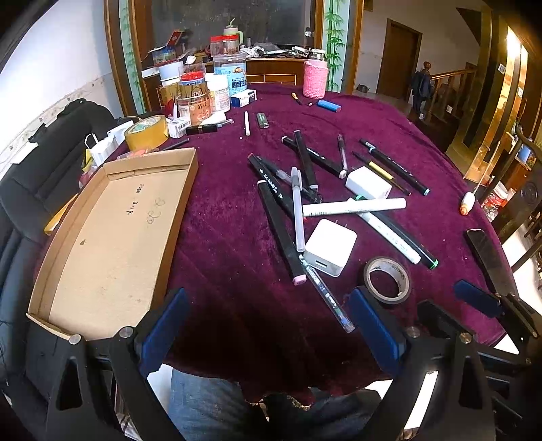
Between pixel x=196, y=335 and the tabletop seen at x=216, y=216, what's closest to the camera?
pixel x=196, y=335
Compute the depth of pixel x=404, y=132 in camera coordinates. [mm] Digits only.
482
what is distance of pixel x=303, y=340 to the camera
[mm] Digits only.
164
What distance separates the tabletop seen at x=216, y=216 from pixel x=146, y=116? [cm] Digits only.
140.6
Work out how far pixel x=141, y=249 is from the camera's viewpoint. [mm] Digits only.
216
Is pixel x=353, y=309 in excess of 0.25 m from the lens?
No.
